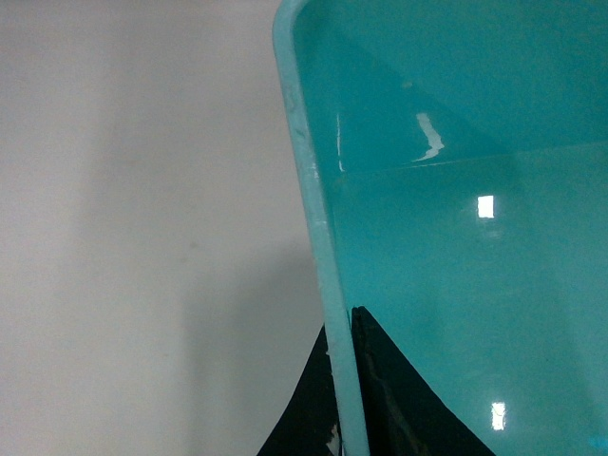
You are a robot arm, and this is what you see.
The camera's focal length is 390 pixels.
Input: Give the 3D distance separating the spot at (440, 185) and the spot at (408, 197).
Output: Estimated: 0.6 in.
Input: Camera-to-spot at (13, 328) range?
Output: It's about 8.5 in away.
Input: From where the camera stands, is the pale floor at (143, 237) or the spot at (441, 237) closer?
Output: The spot at (441, 237), I think.
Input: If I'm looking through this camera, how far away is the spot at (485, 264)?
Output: Looks like 6.3 in.
